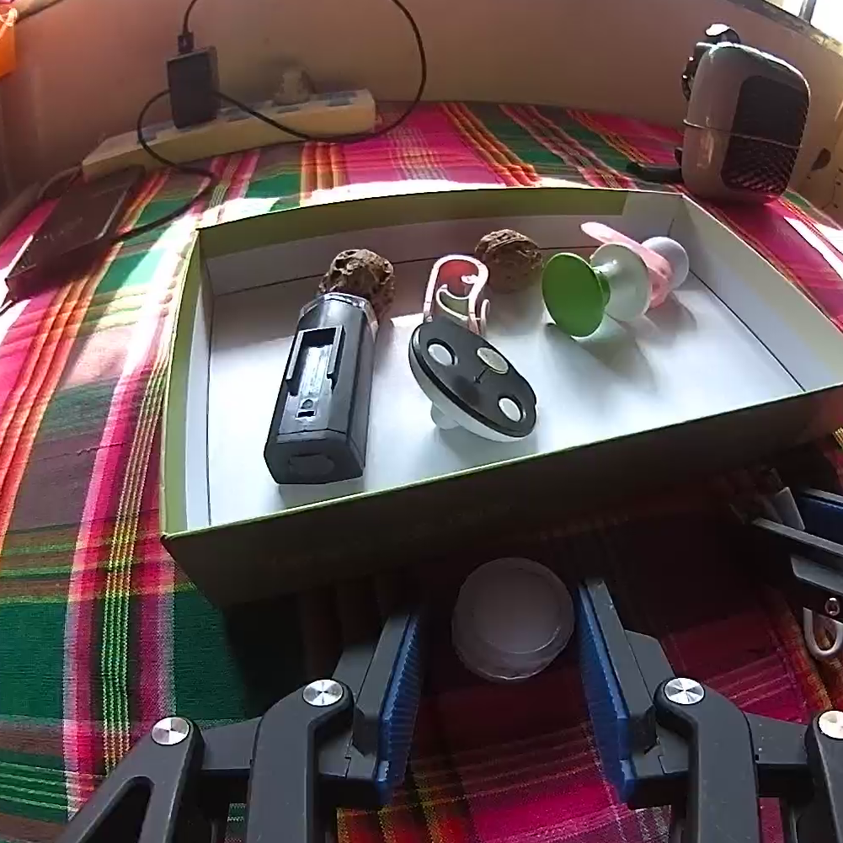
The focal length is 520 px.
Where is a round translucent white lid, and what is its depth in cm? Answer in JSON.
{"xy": [513, 618], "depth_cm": 11.4}
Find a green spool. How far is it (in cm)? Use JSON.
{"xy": [589, 294], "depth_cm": 18.3}
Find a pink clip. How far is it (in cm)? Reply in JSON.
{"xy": [458, 290], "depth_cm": 19.3}
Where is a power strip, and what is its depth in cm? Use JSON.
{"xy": [310, 116], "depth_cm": 32.2}
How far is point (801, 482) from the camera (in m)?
0.172
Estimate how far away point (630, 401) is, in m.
0.183
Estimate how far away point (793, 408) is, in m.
0.151
